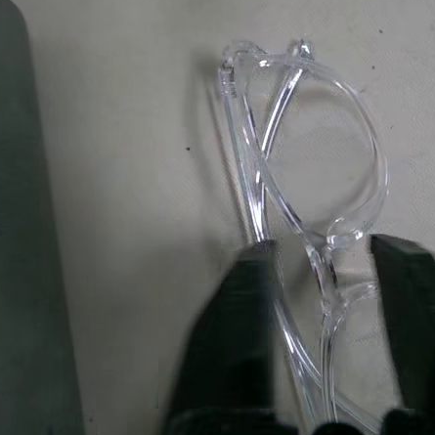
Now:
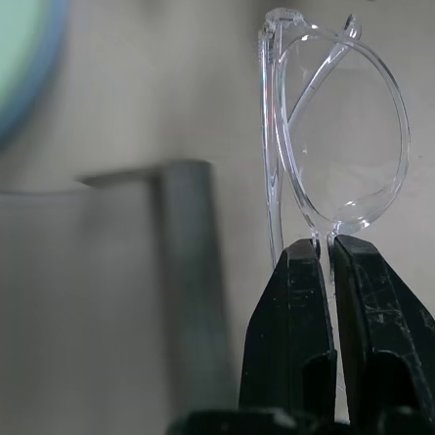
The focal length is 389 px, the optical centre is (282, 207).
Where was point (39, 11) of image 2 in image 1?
out of view
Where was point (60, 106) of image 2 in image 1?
out of view
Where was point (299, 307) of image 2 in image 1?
on the gripper
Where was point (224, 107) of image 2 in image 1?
out of view
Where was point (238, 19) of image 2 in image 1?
out of view
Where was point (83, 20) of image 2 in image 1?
out of view
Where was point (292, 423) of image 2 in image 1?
on the gripper
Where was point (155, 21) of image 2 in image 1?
out of view
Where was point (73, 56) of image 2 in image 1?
out of view
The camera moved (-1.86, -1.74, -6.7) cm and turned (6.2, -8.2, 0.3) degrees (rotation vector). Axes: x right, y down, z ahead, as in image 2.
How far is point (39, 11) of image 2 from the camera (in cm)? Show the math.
Same point in image 1: out of view, so can't triangulate
Depth ≈ 18.1 cm
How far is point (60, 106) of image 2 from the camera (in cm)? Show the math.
Same point in image 1: out of view, so can't triangulate
Depth ≈ 18.1 cm
